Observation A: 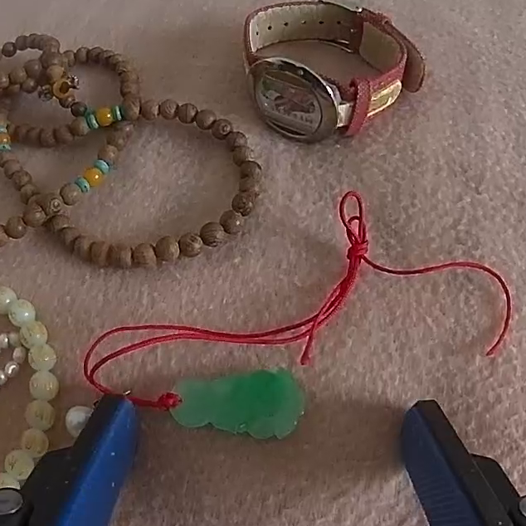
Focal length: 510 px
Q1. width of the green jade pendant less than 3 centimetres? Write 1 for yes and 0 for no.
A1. 1

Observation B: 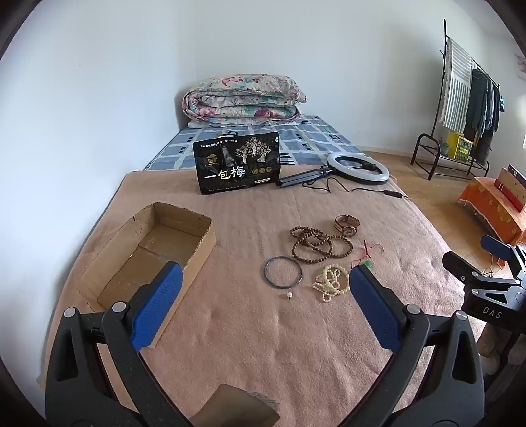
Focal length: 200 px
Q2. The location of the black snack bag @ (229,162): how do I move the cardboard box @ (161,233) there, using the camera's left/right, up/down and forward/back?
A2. 13.3 centimetres right, 17.7 centimetres up, 12.2 centimetres forward

